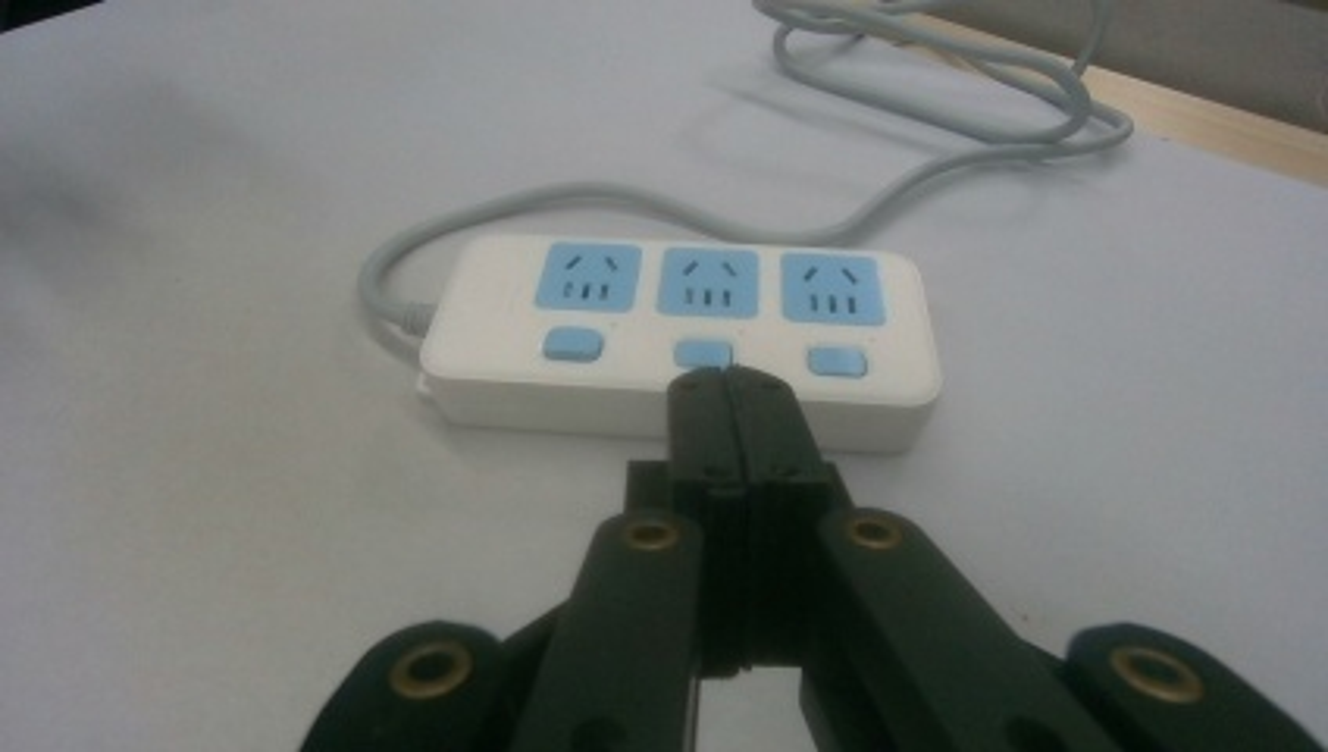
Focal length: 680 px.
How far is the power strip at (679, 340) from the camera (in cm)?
22.2
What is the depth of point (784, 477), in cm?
8.4
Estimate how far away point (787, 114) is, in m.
0.36
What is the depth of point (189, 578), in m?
0.20
